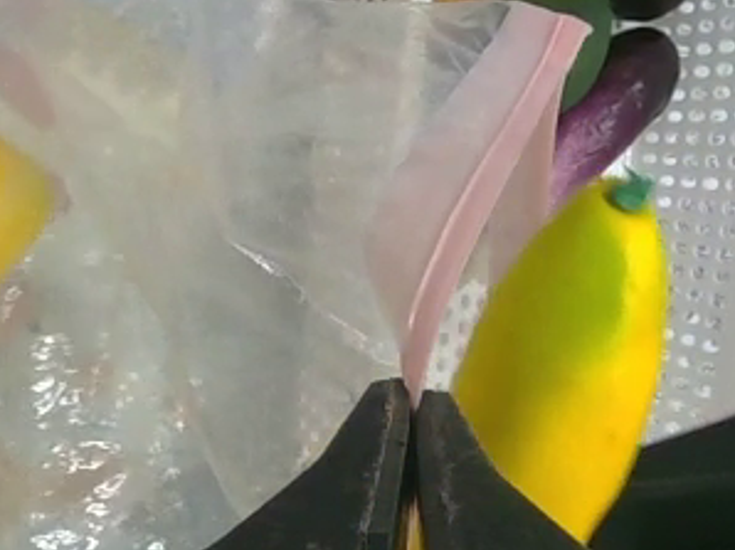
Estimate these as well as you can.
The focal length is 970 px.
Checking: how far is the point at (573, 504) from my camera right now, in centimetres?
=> 15.9 centimetres
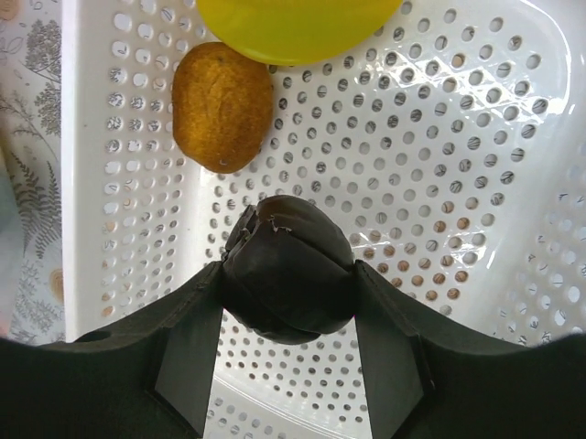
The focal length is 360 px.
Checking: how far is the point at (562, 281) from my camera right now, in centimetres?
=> 14.6 centimetres
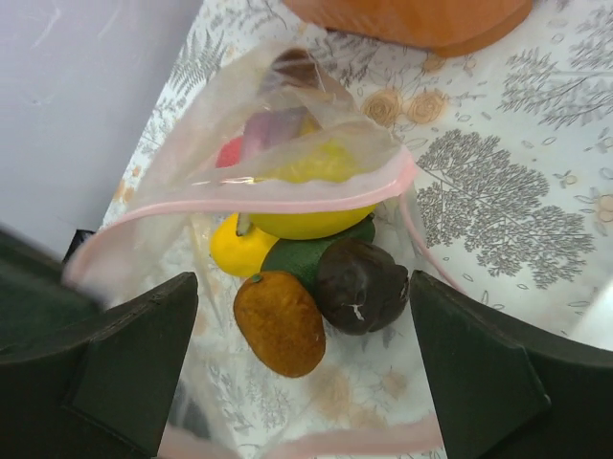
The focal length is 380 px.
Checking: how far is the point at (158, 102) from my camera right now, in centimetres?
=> 56.3 centimetres
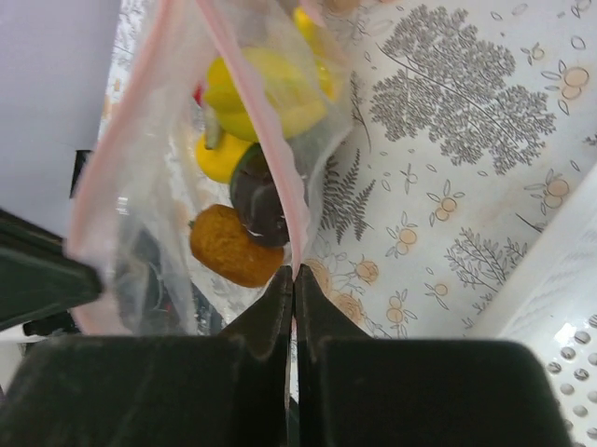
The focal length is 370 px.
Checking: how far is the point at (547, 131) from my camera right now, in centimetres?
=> 20.6 centimetres
